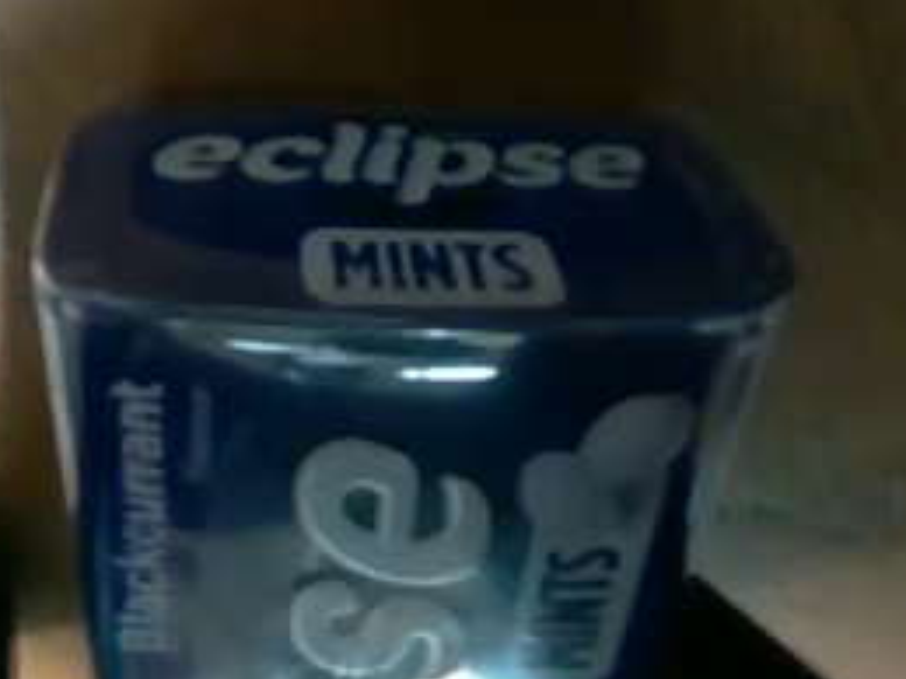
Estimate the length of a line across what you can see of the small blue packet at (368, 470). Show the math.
Physical size ≈ 3.6 cm
Opposite edges: (64, 470), (711, 470)
Apparent size = 711 - 64 = 647 px
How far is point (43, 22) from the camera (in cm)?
7.0
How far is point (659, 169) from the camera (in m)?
0.067
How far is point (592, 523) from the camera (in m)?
0.063
